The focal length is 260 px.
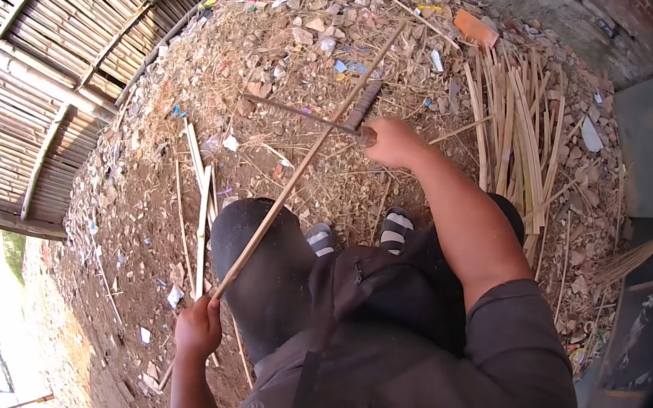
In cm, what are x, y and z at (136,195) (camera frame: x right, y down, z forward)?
(-94.8, -3.4, 103.8)

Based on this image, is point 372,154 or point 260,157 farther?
point 260,157

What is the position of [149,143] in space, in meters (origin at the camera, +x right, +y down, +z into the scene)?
(-0.870, -0.294, 1.024)

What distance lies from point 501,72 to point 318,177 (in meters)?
0.801

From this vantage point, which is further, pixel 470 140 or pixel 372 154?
pixel 470 140

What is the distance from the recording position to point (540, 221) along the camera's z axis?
23.23 inches

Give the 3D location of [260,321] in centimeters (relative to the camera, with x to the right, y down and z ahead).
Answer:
(-11.3, 20.7, 40.8)

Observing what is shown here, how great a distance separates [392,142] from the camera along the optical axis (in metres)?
0.407

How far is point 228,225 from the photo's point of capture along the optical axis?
437mm

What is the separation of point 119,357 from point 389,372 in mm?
1496

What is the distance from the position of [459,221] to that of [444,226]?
0.095 feet

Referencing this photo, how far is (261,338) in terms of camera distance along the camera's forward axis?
41.3cm

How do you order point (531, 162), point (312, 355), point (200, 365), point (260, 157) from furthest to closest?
point (260, 157)
point (531, 162)
point (200, 365)
point (312, 355)

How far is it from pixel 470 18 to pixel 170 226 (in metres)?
1.537

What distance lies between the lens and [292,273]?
42.9cm

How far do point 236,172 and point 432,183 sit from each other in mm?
757

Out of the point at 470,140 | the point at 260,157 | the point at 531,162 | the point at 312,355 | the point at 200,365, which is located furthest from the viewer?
the point at 260,157

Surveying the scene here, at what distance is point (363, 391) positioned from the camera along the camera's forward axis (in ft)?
0.736

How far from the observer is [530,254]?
61.3cm

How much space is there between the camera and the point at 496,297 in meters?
0.231

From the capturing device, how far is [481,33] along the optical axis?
716 mm

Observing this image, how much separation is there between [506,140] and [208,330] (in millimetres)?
924
